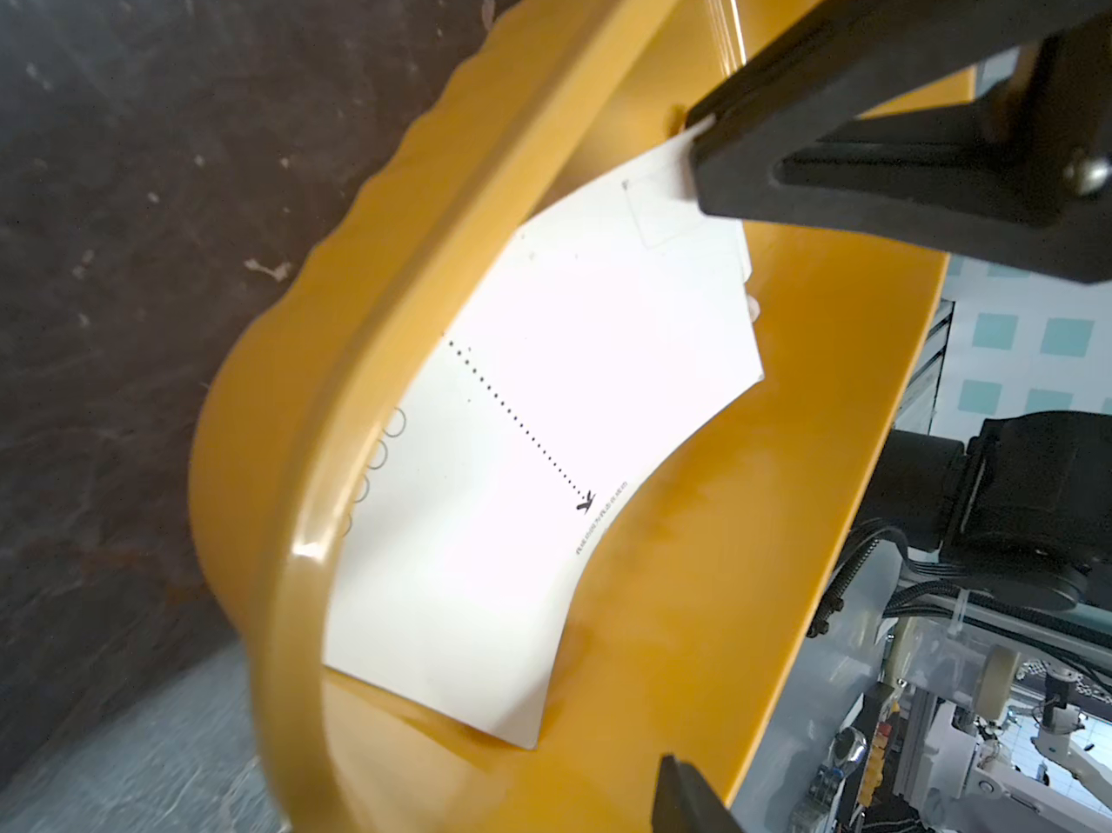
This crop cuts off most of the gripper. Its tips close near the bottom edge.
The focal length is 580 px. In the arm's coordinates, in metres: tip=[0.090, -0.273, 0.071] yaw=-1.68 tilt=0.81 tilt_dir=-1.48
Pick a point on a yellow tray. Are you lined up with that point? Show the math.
Yellow tray: pixel (647, 694)
Going straight down, the gripper lands at: (354, 668)
Error right in the image ≈ 0.073 m
Error up in the image ≈ -0.031 m
Image right, in the arm's axes = (cos(yaw), sin(yaw)) = (cos(-1.68), sin(-1.68)) = (-0.109, -0.994)
Image up, in the arm's axes = (-sin(yaw), cos(yaw)) = (0.994, -0.109)
Move = error right × image right + error up × image up = 0.073 × (-0.109, -0.994) + (-0.031) × (0.994, -0.109) = (-0.039, -0.069) m
New position = tip + move = (0.090, -0.273) + (-0.039, -0.069) = (0.051, -0.342) m
Length of the move = √((-0.039)² + (-0.069)²) = 0.079 m
Lined up (within 0.02 m)? 0.079 ≥ 0.02, so no
